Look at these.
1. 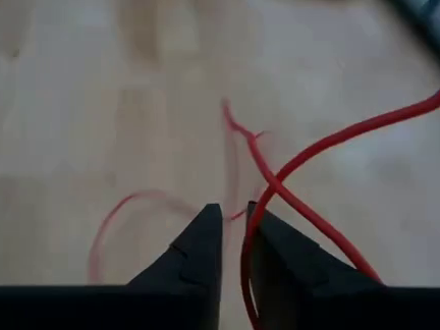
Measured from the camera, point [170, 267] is 63 millimetres away.
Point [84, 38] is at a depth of 323 millimetres.
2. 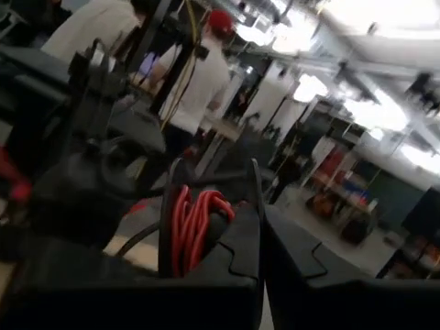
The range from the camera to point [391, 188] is 4863 millimetres.
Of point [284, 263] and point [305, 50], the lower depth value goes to point [284, 263].
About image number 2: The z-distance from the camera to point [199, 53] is 1221 millimetres.
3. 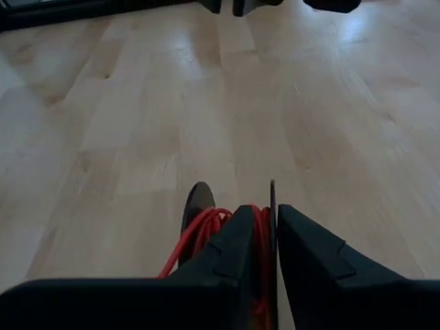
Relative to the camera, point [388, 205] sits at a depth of 174 millimetres.
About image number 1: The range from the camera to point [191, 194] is 249 millimetres.
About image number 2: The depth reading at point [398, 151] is 4817 millimetres.
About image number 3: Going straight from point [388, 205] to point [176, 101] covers 207 millimetres.
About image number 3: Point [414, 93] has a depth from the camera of 249 millimetres.
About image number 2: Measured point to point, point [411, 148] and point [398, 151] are 194 millimetres apart.
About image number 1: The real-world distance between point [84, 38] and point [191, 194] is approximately 203 millimetres.
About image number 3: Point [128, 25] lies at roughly 475 millimetres from the camera.
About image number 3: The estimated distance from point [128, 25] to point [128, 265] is 421 millimetres.
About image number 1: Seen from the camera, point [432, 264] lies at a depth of 260 millimetres.
